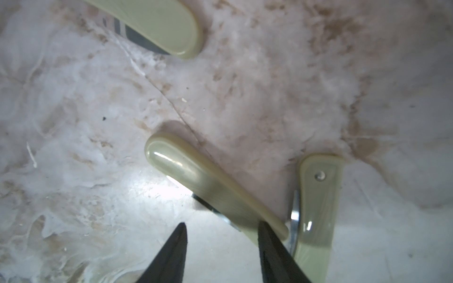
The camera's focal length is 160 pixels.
With the gripper as reference, the metal rivet sits to the right.
In the wrist camera image, pointing straight at the metal rivet requires the gripper to move up.
The range from the camera to the metal rivet is 3 inches.
